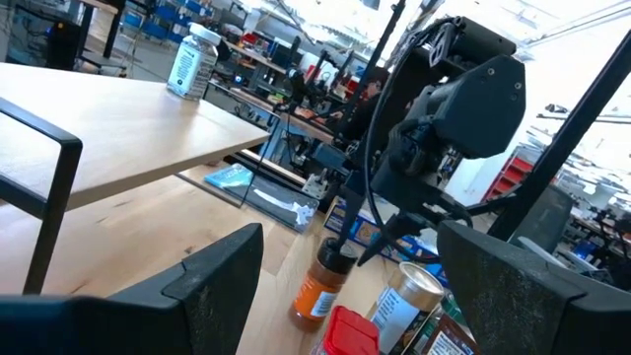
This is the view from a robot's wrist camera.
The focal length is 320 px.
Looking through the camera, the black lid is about 35.5 centimeters away.
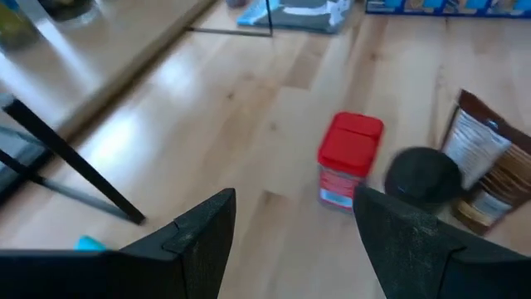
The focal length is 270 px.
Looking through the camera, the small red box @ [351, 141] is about 23.1 centimeters away.
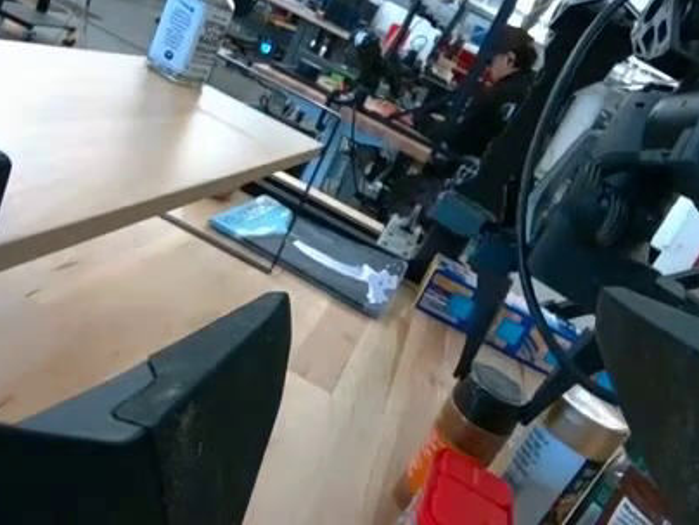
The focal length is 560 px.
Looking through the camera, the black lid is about 33.3 centimeters away.
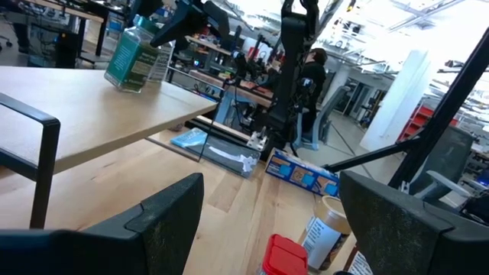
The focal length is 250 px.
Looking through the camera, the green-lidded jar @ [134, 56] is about 35.1 centimeters away.
